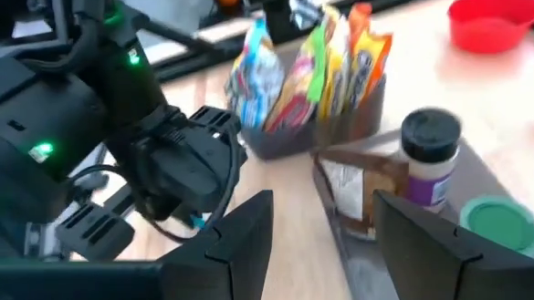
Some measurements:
The brown pouch at pixel 358,193 lies roughly 0.147 m from the fingertips.
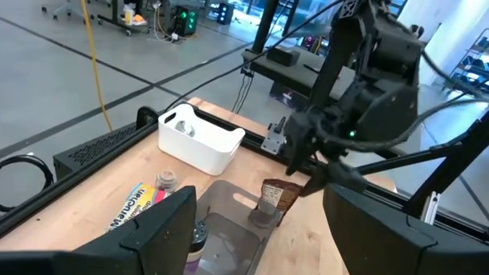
The brown packet at pixel 280,195 lies roughly 0.404 m from the fingertips.
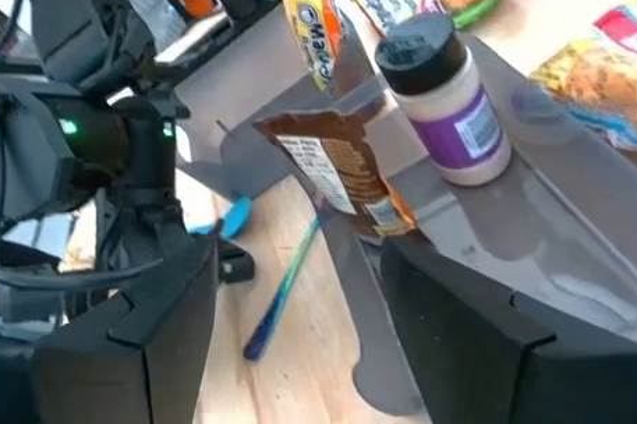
The purple-labelled bottle at pixel 446,98 lies roughly 0.176 m from the fingertips.
